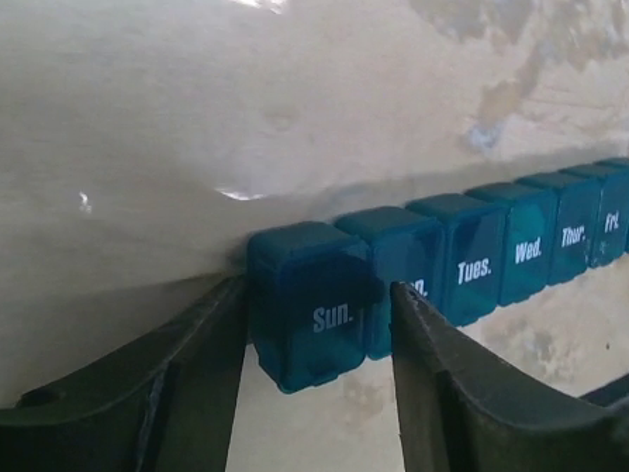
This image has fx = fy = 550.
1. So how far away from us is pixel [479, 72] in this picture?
Roughly 18.2 centimeters.
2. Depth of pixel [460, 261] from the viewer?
Roughly 17.1 centimeters.
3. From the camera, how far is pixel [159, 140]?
Roughly 13.0 centimeters.
